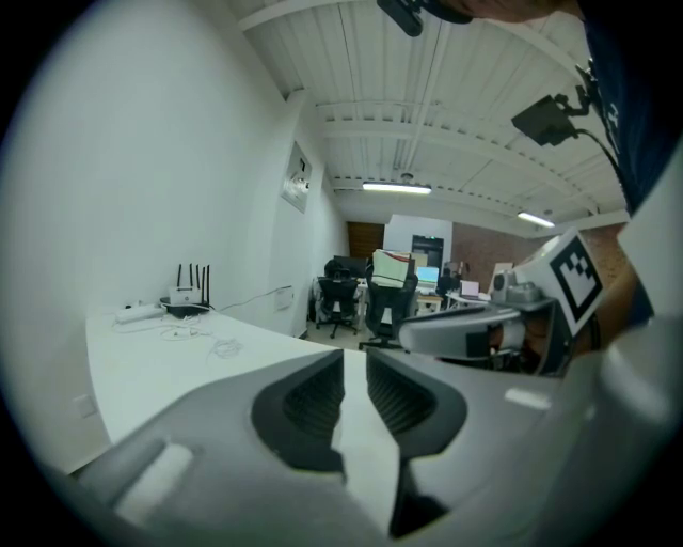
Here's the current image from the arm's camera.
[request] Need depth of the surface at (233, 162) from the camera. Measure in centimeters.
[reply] 84.3 centimeters
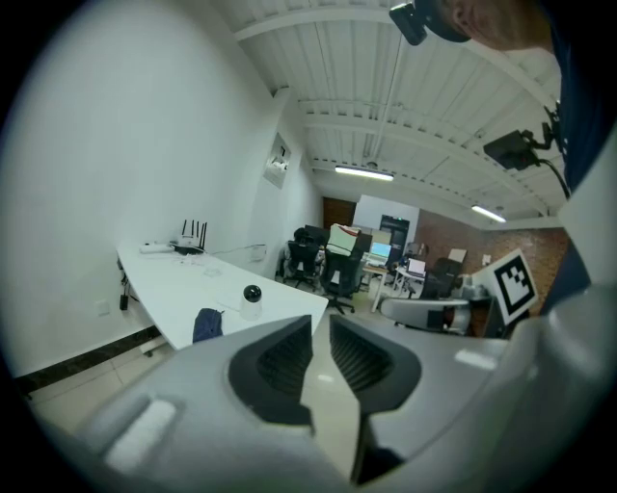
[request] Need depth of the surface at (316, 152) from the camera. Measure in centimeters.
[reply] 301.7 centimeters
